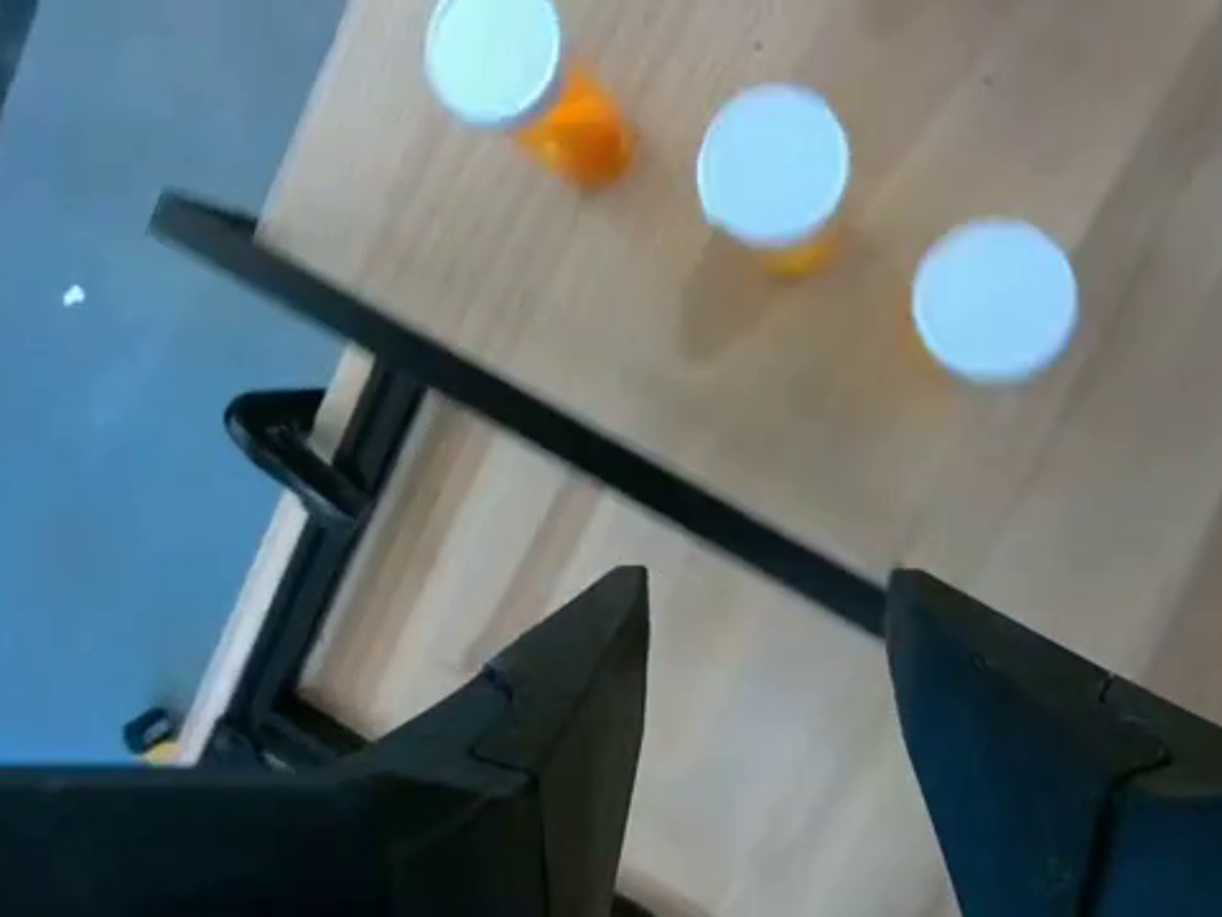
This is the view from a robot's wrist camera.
If the arm slides the white cap at column 772, row 156 to the left in the image, does that move it away from or toward the yellow bottle at column 507, row 77? Return JSON.
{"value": "toward"}
Sweeping your eyes left to right across the picture, which one do you see second, the yellow bottle at column 507, row 77 or the white cap at column 772, row 156? Return JSON.
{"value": "the white cap"}
